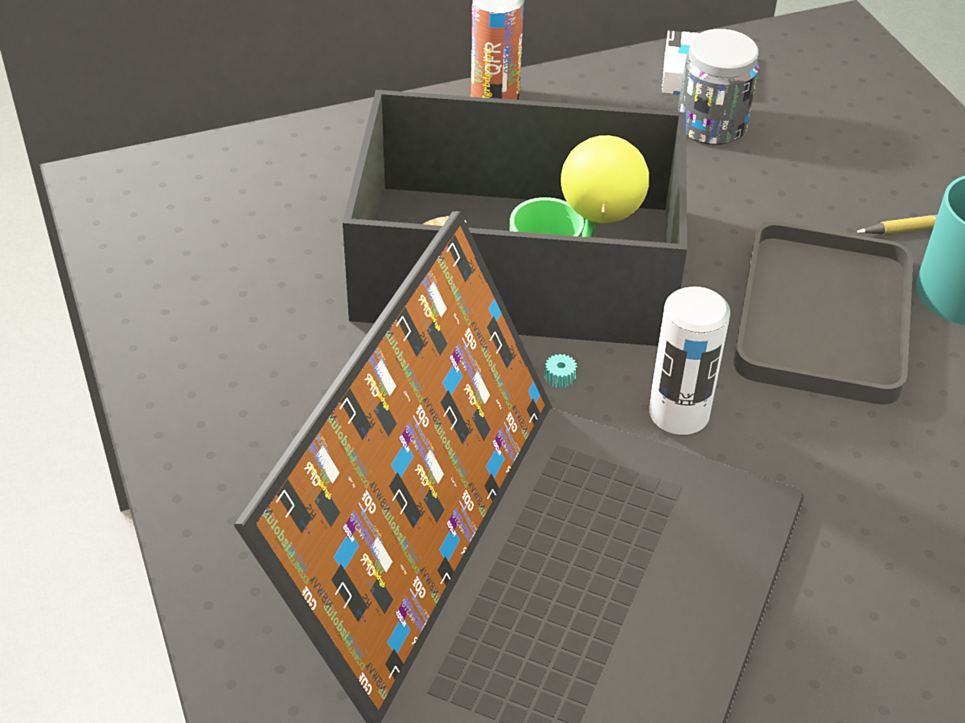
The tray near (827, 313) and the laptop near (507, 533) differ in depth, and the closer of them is the laptop.
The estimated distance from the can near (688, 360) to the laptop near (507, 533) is 0.2m.
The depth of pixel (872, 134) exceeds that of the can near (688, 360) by 0.4m.
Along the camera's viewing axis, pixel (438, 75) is 1.8m out.
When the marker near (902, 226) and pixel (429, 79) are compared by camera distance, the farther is pixel (429, 79).
